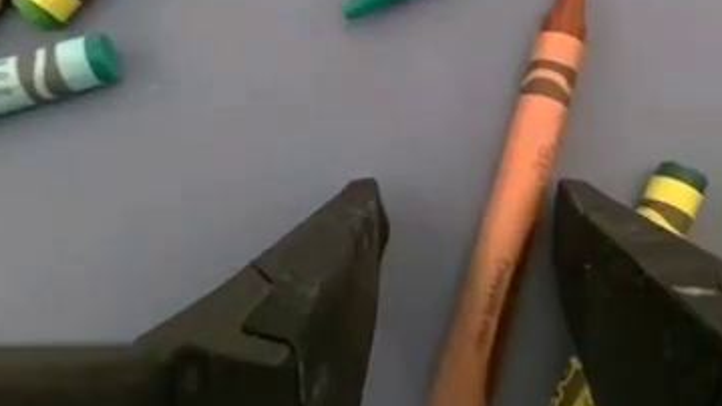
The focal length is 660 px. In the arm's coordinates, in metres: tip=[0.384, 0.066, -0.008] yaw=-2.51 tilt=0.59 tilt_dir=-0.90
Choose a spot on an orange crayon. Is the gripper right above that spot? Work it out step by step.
Orange crayon: at (517, 224)
Going straight down, the gripper lands at: (469, 219)
Error right in the picture ≈ 0.007 m
Error up in the picture ≈ 0.000 m
Picture right, in the arm's axes = (cos(yaw), sin(yaw)) = (cos(-2.51), sin(-2.51)) = (-0.807, -0.590)
Picture up, in the arm's axes = (-sin(yaw), cos(yaw)) = (0.590, -0.807)
Move = error right × picture right + error up × picture up = 0.007 × (-0.807, -0.590) + 0.000 × (0.590, -0.807) = (-0.006, -0.004) m
Target = tip + move = (0.384, 0.066) + (-0.006, -0.004) = (0.378, 0.062) m
Distance to move = √((-0.006)² + (-0.004)²) = 0.007 m
Lined up (within 0.02 m)? 0.007 < 0.02, so yes
